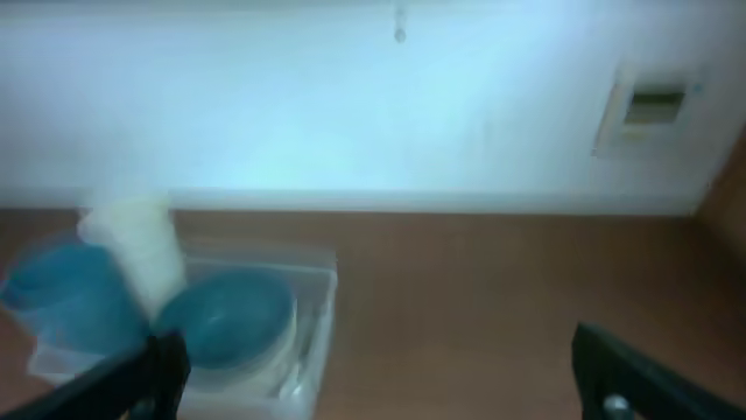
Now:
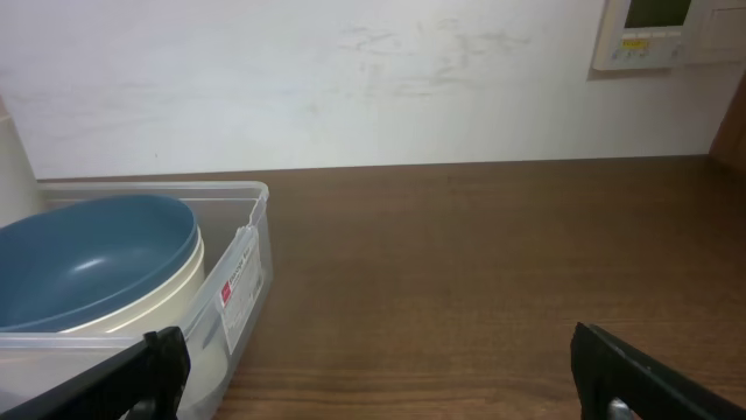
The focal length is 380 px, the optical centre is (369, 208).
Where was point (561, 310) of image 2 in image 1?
[530, 368]
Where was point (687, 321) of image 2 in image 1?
hidden
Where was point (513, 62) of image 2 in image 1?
[527, 142]
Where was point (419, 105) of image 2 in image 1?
[446, 170]
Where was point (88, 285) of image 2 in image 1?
[219, 330]
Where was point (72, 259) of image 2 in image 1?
[209, 313]
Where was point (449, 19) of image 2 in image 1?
[475, 110]
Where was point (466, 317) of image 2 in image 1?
[466, 368]
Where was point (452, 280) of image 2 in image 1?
[459, 336]
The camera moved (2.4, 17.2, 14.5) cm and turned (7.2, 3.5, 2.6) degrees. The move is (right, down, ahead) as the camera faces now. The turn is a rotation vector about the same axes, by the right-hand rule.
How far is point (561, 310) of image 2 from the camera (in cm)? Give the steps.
Same point in image 1: (530, 368)
Lens distortion: small
Without the rotation = (530, 368) rotated by (-7.2, -3.5, -2.6) degrees = (521, 415)
Parallax in y = 415 − 310 = 105 px
Pixels from centre = 415 − 208 = 207 px
Depth = (focal length × move down − pixels from centre × move ahead) / parallax = (380 × 17.2 − 207 × 14.5) / 105 = (6536 − 3001.5) / 105 = 3534.5 / 105 = 33.7 cm
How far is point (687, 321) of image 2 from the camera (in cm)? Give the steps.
Same point in image 1: hidden, so can't triangulate
Depth by eye ≈ 31.7 cm
